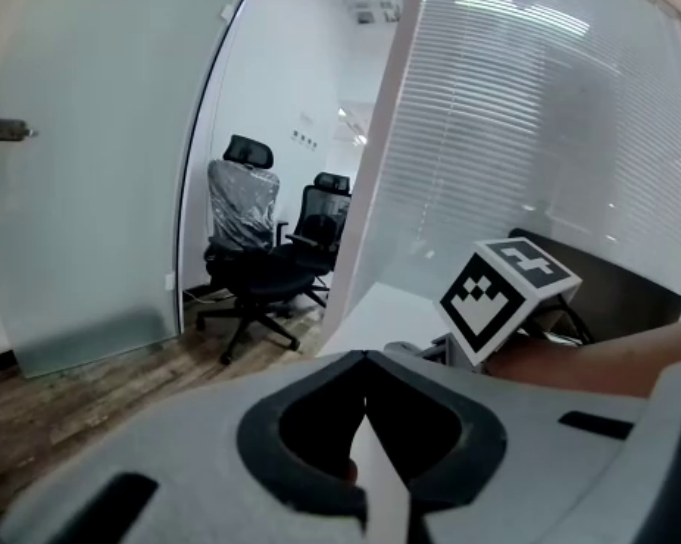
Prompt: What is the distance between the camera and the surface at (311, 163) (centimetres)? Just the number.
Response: 222.6

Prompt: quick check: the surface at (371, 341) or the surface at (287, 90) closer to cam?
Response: surface at (371, 341)

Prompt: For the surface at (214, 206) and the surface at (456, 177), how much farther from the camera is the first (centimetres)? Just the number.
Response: 58.8

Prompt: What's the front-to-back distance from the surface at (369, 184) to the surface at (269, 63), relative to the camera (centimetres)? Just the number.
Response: 66.2

